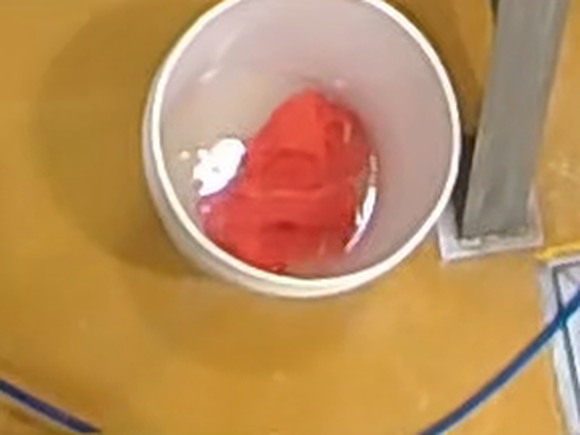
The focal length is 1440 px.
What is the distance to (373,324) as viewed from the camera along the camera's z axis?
5.120 feet

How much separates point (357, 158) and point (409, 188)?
64mm

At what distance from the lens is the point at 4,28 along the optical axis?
61.17 inches

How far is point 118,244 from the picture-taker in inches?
61.02

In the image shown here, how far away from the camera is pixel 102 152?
155.2 centimetres

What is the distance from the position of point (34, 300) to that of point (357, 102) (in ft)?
1.33

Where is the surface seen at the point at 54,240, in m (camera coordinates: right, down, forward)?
(-0.253, 0.025, 1.548)

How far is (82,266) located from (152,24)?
0.884 ft

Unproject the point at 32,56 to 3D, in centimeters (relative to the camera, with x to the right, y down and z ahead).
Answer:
(-27.7, -17.2, 155.5)

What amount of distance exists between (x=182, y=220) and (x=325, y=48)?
0.33 m

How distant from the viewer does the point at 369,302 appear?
156.5 centimetres

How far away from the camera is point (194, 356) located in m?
1.55

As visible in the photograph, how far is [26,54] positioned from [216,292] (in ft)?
1.07

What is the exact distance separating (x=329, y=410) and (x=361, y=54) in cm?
38.4

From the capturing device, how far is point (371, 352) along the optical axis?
61.45 inches

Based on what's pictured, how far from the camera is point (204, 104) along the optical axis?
4.964 feet

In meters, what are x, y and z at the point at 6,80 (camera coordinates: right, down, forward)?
(-0.304, -0.147, 1.555)

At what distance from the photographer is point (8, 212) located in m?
1.55
